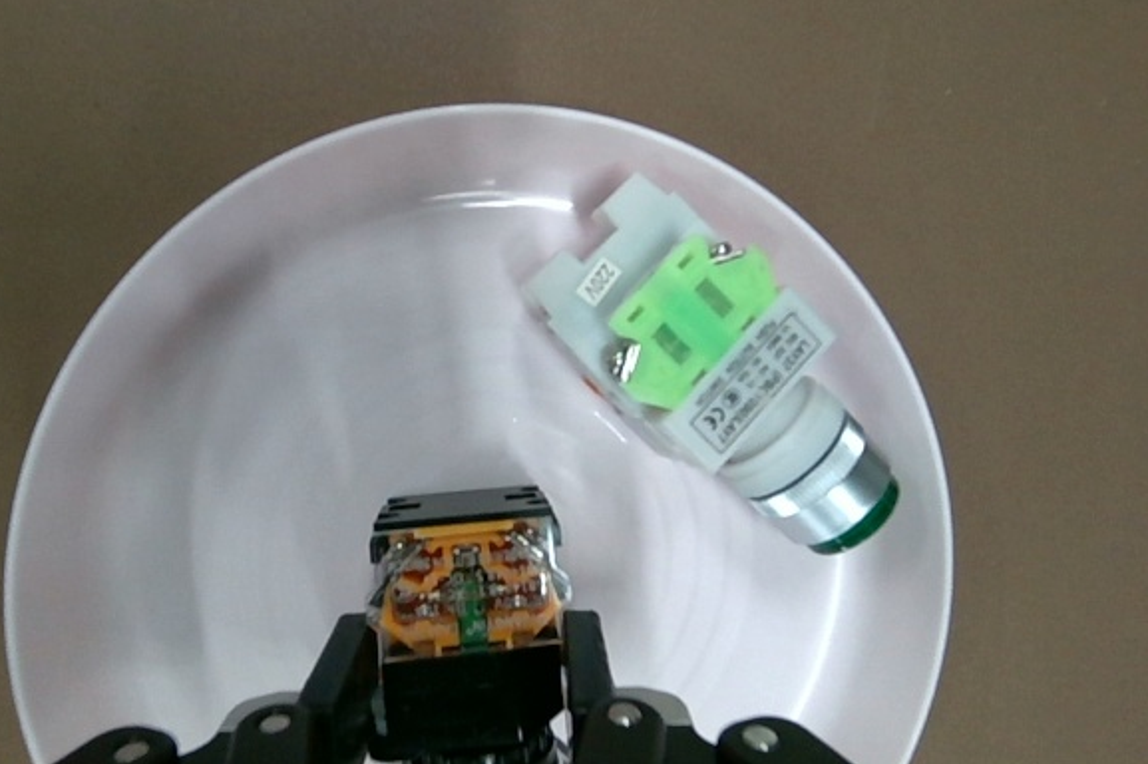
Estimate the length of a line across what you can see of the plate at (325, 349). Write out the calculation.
Real span ≈ 17.5 cm
Edges: (35, 430), (938, 451)
Span in the image = √((938 - 35)² + (451 - 430)²) = 903 px
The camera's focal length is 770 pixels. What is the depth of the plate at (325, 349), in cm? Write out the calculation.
Depth = focal length · real span / span in the image = 770 · 17.5 / 903 = 14.9 cm
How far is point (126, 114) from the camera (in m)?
0.153
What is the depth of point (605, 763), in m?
0.103
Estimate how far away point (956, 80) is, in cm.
18.0
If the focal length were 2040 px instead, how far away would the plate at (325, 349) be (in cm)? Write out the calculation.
Depth = focal length · real span / span in the image = 2040 · 17.5 / 903 = 39.5 cm
